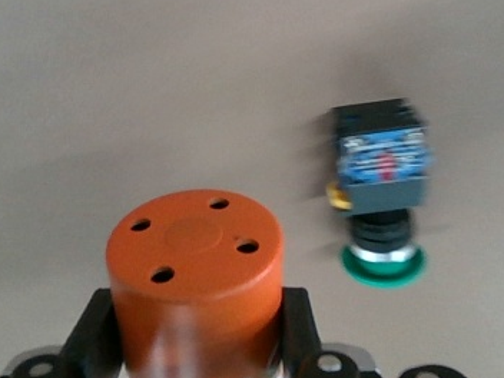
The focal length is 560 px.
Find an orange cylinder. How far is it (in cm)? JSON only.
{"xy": [195, 255], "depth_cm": 13.6}
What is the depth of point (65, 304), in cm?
28.5
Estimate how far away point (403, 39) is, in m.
0.232
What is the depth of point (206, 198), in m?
0.154
